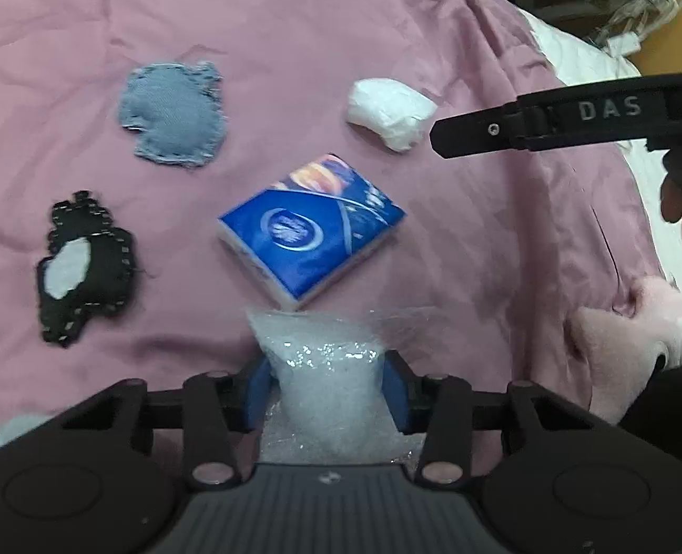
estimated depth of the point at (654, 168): 45.9 centimeters.
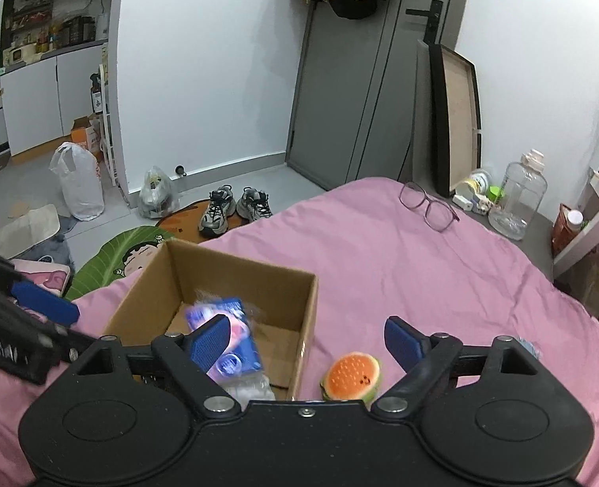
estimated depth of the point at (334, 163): 147.5 centimeters.
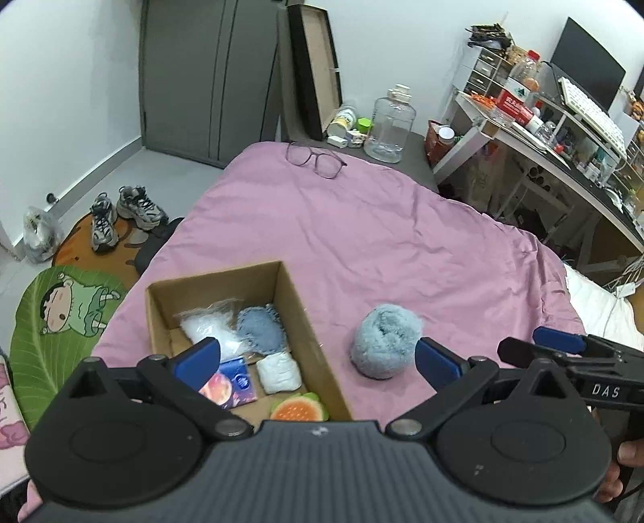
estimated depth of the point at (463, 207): 67.3 centimeters.
